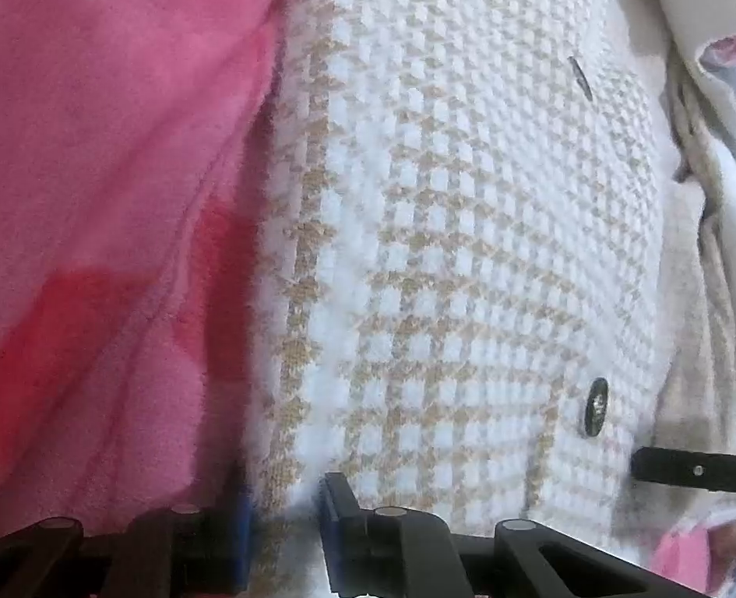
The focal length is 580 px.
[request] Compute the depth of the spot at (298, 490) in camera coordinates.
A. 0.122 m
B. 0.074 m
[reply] A. 0.122 m
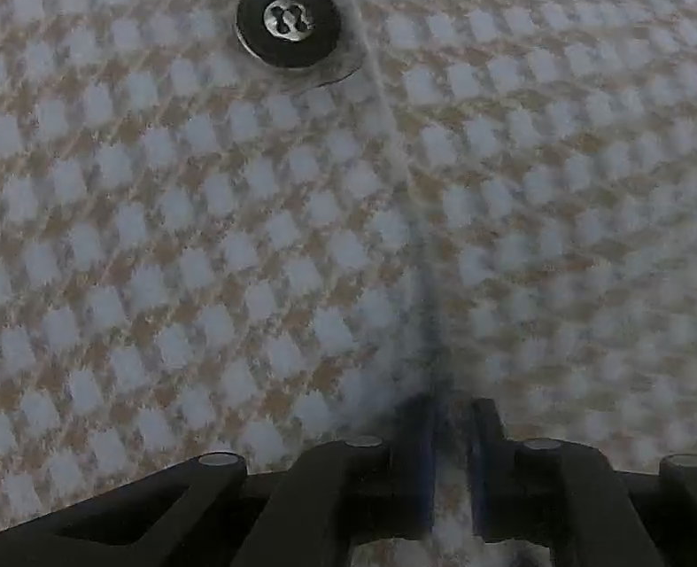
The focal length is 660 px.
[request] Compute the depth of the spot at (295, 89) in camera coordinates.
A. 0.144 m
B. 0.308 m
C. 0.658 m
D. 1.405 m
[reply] A. 0.144 m
